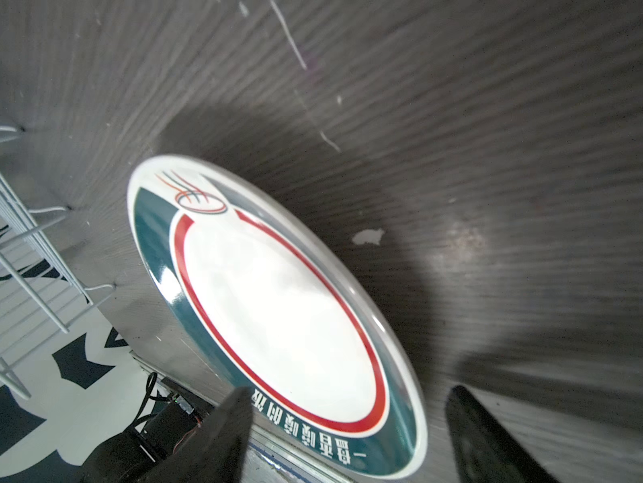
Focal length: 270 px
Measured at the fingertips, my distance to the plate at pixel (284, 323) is 5.4 cm.
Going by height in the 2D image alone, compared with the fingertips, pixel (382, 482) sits lower.
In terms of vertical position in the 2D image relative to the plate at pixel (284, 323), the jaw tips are further down.
